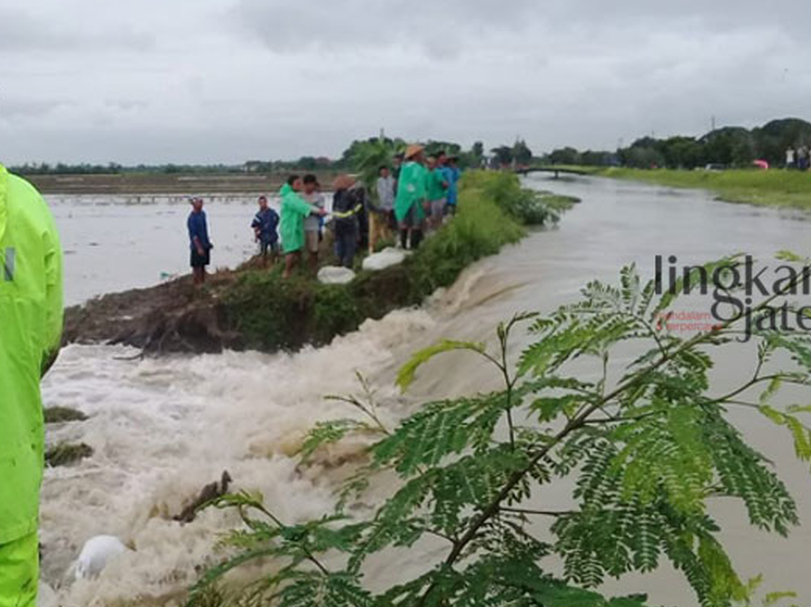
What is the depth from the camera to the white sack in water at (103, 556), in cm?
660.9
